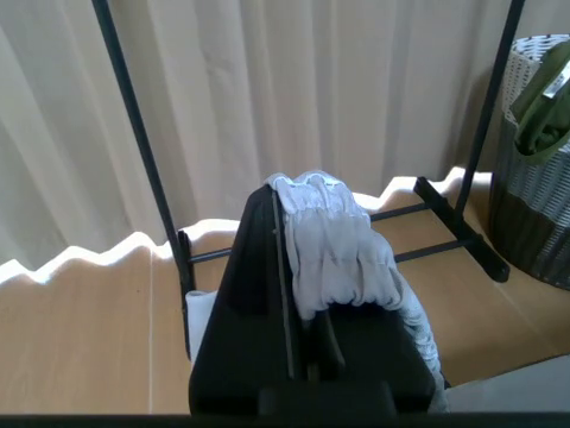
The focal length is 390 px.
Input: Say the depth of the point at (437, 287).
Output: The point at (437, 287) sits about 98.4 cm away.
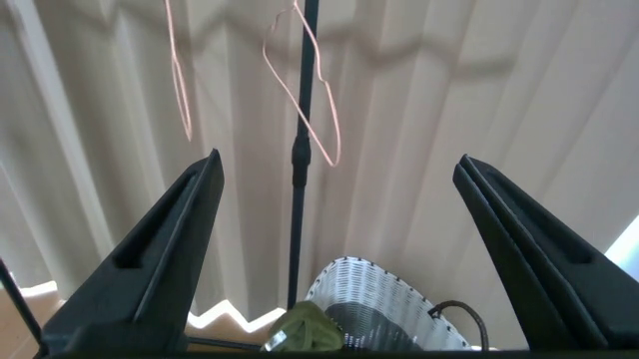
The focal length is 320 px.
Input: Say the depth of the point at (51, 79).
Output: The point at (51, 79) sits about 58.9 cm away.
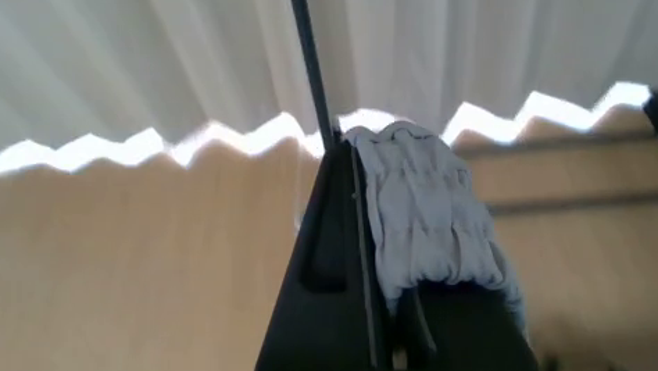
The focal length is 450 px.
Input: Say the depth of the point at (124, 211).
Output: The point at (124, 211) sits about 116.8 cm away.
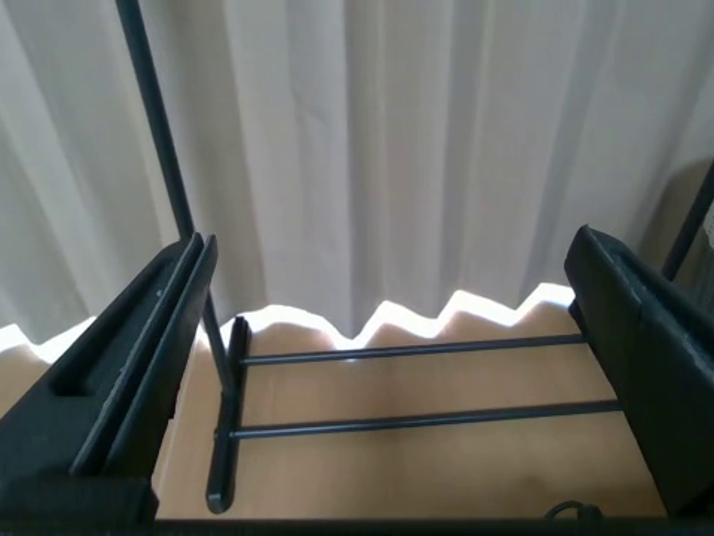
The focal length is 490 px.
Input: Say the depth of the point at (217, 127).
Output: The point at (217, 127) sits about 66.4 cm away.
